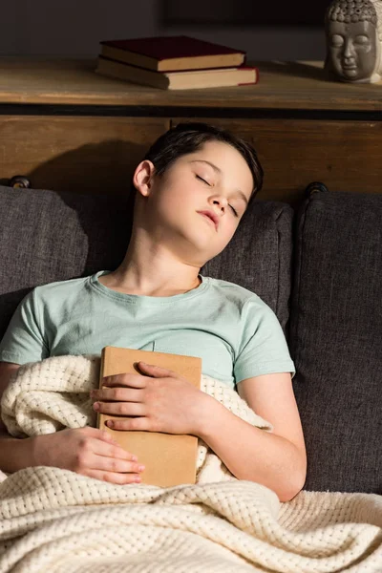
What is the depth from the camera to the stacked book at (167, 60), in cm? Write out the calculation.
Edge pixels: (96, 69), (256, 69)
True span across the line of sight ~ 28.7 cm
Apparent span = 256 - 96 = 160 px
Focal length ~ 1470 px
Depth = focal length * true span / apparent span = 1470 * 28.7 / 160 = 263.7 cm
